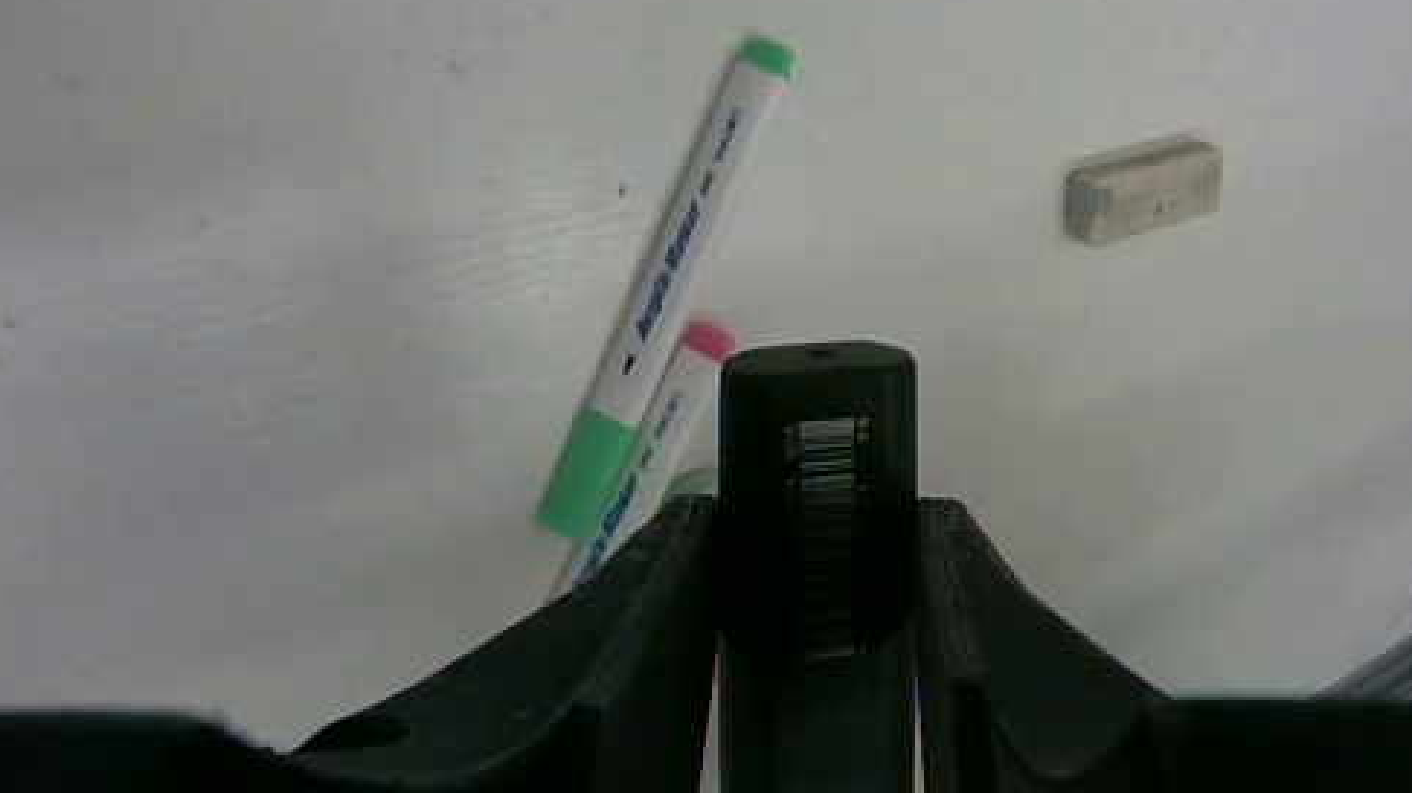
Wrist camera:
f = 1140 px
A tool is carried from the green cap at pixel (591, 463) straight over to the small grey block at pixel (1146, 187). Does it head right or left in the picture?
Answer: right
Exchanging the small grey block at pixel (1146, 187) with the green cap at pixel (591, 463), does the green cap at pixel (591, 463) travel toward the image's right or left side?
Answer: right
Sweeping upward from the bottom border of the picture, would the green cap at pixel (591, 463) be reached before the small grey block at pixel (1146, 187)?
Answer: yes
